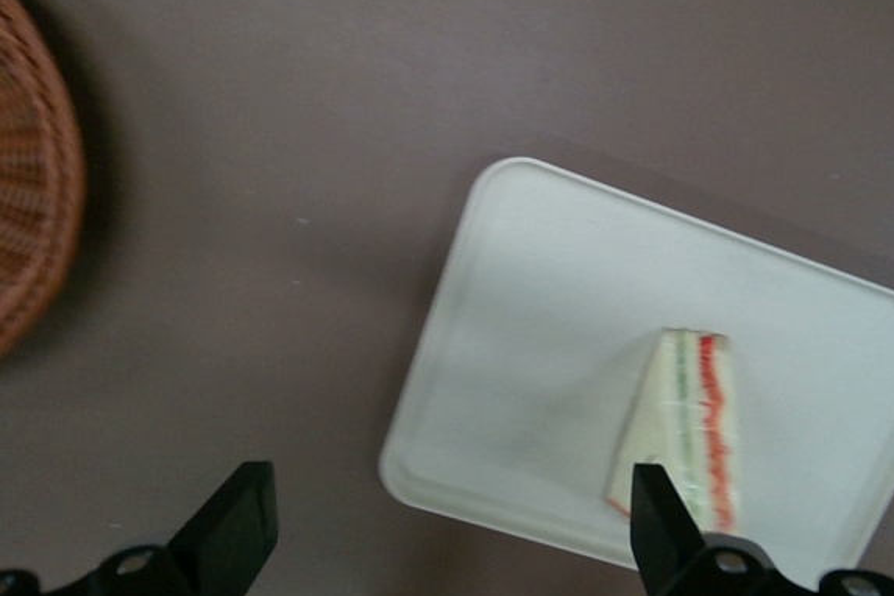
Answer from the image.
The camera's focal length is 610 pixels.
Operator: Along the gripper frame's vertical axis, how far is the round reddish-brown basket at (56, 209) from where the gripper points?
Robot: 6.0 cm up
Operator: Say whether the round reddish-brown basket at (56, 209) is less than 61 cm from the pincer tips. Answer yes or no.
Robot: yes
